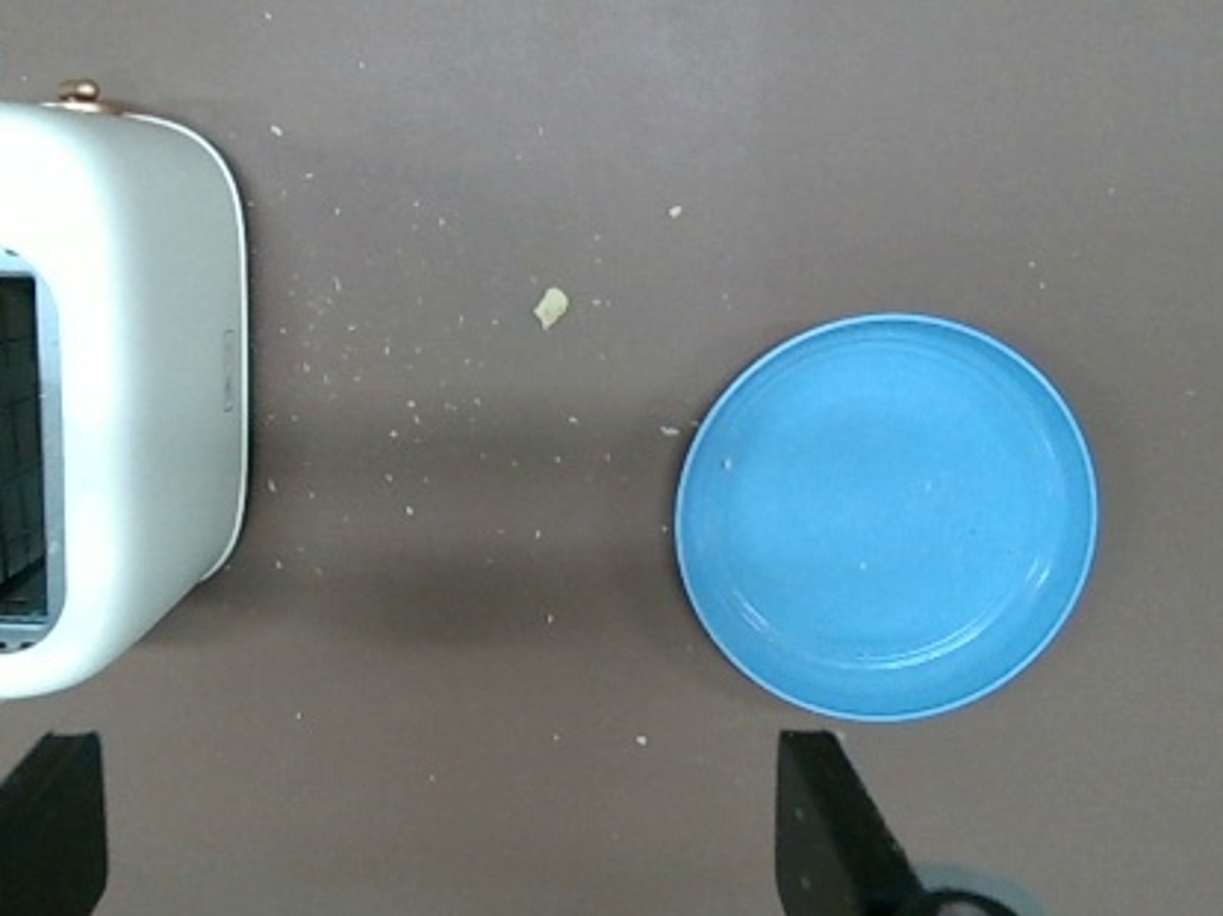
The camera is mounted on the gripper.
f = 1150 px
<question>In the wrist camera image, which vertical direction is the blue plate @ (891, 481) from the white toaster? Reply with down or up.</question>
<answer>down</answer>
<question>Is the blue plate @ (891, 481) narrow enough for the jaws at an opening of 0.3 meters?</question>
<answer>Yes</answer>
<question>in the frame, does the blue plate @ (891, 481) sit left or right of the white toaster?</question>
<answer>right</answer>
